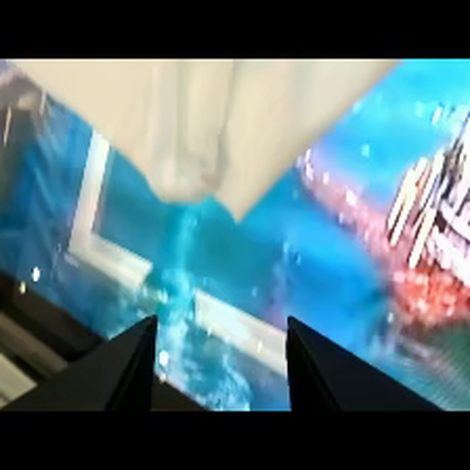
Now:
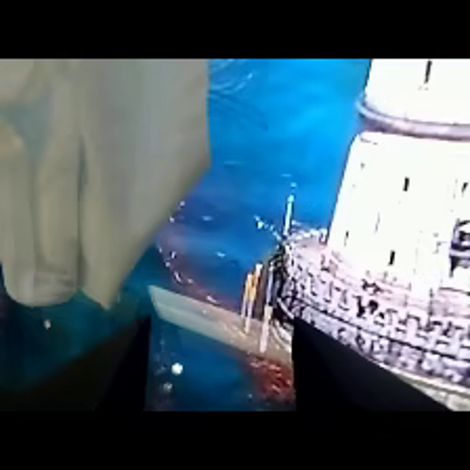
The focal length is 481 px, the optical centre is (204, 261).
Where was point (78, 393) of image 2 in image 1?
on the gripper
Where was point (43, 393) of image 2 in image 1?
on the gripper
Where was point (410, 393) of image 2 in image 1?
on the gripper
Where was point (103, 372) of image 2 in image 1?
on the gripper
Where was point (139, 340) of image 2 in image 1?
on the gripper
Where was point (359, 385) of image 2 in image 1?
on the gripper
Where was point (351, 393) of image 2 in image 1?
on the gripper
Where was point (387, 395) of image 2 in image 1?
on the gripper
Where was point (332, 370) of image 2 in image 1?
on the gripper
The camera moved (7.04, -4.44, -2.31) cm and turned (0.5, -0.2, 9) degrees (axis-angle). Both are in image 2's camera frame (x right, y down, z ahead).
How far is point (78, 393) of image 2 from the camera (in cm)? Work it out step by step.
Same point in image 1: it moves with the camera, so can't triangulate
Depth by eye ≈ 10.8 cm
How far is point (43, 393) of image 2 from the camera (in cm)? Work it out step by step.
Same point in image 1: it moves with the camera, so can't triangulate
Depth by eye ≈ 10.8 cm
